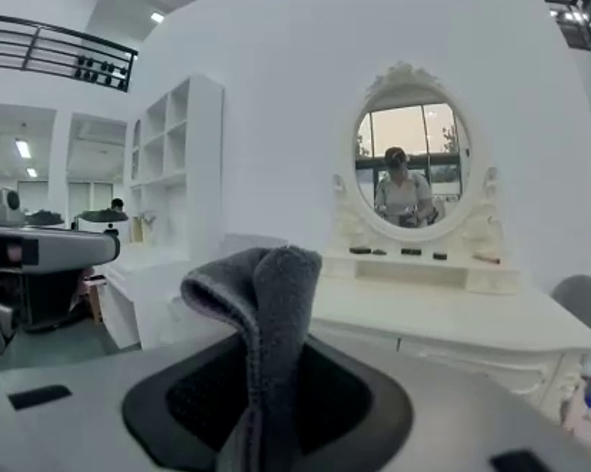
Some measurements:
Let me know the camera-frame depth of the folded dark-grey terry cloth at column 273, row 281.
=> 9.1 centimetres from the camera.
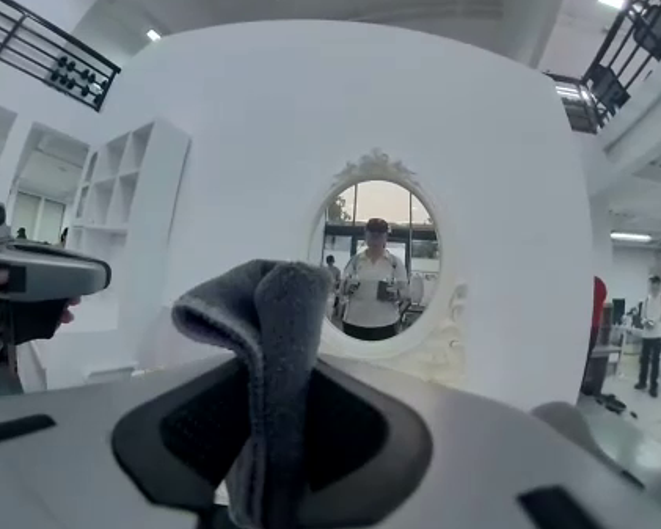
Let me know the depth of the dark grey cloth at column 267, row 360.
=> 8.9 centimetres from the camera.
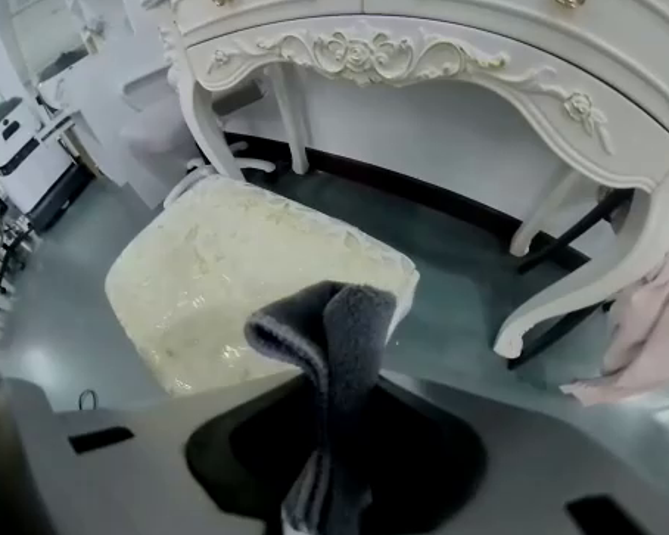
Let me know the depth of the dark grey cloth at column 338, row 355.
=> 8.9 centimetres from the camera.
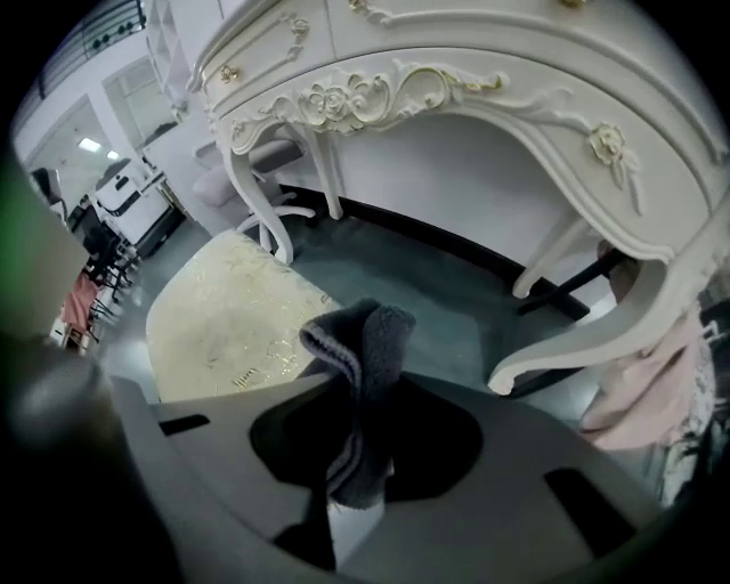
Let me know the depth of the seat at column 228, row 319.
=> 14.8 centimetres from the camera.
